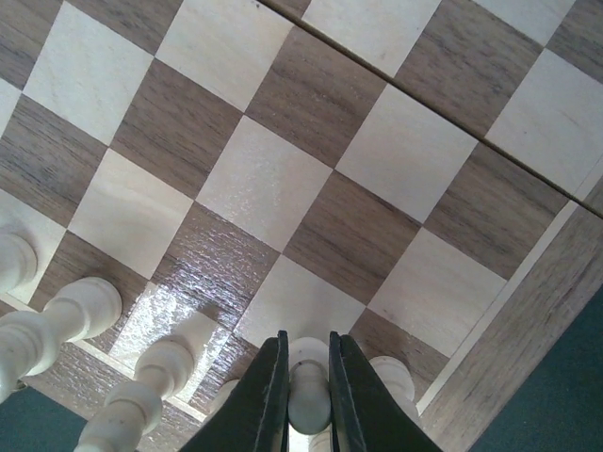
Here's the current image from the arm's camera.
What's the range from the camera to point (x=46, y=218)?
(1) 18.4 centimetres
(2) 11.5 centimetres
2
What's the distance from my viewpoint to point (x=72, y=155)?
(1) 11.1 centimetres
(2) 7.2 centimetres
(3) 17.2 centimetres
1
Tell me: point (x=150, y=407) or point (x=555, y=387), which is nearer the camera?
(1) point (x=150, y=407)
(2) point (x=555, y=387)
1
